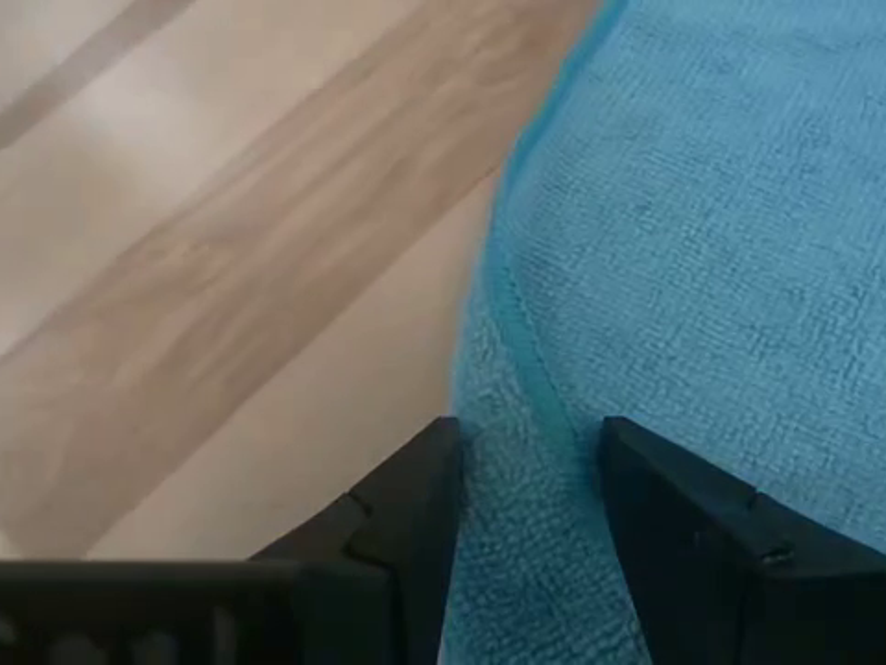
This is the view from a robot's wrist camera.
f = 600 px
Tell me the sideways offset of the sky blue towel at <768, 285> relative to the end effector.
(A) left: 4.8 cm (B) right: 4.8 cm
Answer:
B
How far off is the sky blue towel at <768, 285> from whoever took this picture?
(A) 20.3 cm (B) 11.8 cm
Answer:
B
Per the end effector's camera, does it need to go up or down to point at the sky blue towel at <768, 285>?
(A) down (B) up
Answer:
B
